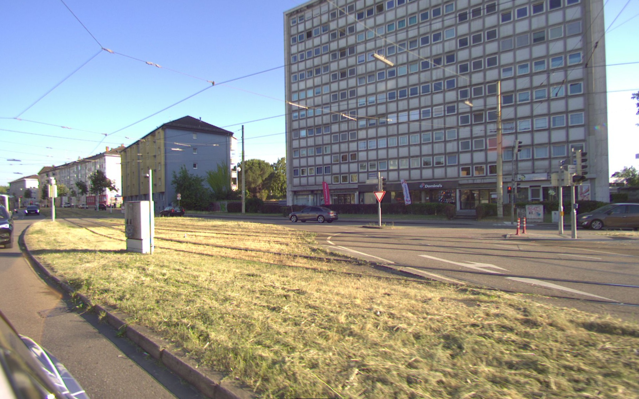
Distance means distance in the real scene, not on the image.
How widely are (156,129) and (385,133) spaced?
44.0 metres

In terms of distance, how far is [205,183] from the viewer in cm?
6411

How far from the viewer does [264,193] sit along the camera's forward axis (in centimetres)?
6940

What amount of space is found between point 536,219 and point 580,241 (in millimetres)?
14874

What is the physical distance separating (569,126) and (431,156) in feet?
44.4

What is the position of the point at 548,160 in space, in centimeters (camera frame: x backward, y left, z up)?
(-3383, -2382, 376)

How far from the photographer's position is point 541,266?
8.14m

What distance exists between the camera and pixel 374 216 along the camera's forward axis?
35.1 m

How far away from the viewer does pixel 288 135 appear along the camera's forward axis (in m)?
52.8

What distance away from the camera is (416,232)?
60.7 ft

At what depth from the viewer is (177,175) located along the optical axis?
199 feet

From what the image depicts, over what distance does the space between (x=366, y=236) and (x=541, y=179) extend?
27.5 metres

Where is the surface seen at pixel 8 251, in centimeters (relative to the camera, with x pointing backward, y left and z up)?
(-1244, 1148, -194)

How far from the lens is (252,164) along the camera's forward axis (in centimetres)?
7128

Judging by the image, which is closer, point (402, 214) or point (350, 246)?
point (350, 246)

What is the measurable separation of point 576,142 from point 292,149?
116ft

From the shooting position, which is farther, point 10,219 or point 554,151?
point 554,151

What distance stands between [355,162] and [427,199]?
1092 centimetres

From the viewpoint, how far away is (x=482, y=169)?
39.1 meters

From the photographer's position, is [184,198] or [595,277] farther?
[184,198]

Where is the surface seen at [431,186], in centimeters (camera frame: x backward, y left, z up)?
(-4024, -1416, 142)

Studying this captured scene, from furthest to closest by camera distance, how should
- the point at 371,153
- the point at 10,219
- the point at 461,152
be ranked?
the point at 371,153 > the point at 461,152 > the point at 10,219

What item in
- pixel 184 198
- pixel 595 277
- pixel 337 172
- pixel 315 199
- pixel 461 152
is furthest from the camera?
pixel 184 198
